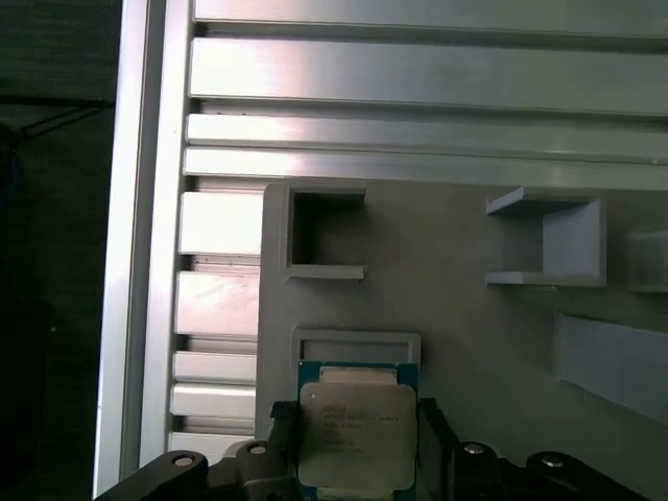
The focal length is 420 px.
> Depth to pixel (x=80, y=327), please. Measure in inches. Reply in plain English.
The estimated depth of pixel (x=80, y=327) from the camera is 41.4 in.
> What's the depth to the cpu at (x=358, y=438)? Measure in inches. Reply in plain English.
Looking through the camera, the cpu at (x=358, y=438) is about 5.8 in away.
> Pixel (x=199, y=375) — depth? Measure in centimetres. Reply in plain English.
Looking through the camera, pixel (x=199, y=375) is about 20.6 cm away.
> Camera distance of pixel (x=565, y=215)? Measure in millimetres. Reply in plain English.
Pixel (x=565, y=215) has a depth from the camera of 178 mm.
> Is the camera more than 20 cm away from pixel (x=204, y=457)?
no
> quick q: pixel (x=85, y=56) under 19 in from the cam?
no
